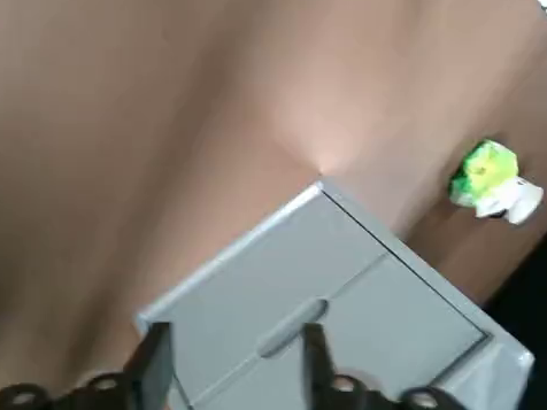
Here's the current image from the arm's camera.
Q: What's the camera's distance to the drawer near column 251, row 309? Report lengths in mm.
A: about 566 mm
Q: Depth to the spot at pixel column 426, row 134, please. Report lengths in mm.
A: about 768 mm
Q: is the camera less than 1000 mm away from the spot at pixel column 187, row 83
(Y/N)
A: Y
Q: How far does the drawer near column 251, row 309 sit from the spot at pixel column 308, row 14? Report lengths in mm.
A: about 359 mm
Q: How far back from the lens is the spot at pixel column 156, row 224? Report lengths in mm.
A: about 561 mm
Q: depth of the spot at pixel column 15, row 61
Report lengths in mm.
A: about 367 mm
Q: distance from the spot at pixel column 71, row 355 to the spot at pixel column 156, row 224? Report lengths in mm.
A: about 239 mm
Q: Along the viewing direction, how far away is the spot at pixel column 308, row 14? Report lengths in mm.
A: about 496 mm
